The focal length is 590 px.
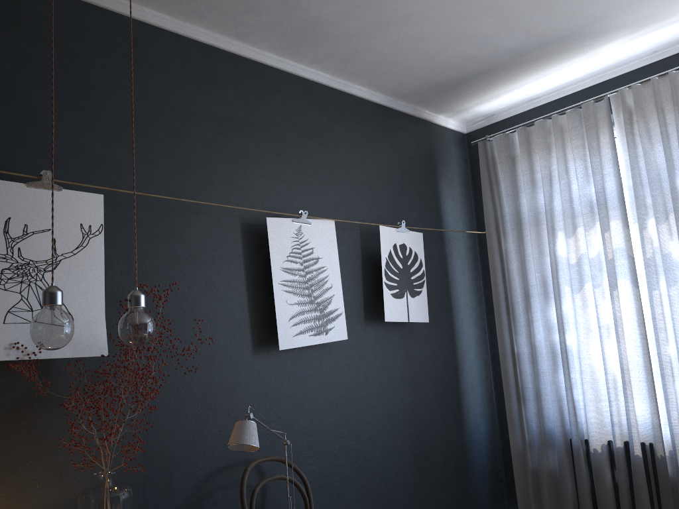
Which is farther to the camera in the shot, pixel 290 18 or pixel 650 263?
pixel 650 263

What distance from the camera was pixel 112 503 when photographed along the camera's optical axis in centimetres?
197

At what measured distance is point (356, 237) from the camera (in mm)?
3475

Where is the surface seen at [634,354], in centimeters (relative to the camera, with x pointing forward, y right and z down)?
(338, 170, 52)

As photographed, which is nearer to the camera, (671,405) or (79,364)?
(79,364)

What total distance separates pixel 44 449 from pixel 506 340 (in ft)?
9.33

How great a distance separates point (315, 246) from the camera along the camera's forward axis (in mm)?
3115

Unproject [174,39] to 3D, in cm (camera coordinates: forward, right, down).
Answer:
(283, -79, -108)

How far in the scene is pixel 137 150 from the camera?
260 cm

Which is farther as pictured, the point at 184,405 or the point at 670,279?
the point at 670,279

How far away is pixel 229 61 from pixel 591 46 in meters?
2.05

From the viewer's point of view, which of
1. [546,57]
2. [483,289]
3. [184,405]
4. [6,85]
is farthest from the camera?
[483,289]

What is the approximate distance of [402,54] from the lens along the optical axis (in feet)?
10.9

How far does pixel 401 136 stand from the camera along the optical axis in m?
3.93

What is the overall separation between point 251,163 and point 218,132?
0.23m

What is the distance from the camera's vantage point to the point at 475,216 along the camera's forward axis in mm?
4383

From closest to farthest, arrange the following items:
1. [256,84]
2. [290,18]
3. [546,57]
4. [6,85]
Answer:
[6,85], [290,18], [256,84], [546,57]

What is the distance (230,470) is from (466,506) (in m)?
1.83

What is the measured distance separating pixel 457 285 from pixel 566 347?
0.82m

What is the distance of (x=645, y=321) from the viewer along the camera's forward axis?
130 inches

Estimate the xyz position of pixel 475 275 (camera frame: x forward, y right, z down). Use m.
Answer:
(4.27, 0.98, 0.08)

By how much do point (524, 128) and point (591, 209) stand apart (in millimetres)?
722

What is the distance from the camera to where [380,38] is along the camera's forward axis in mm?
3128
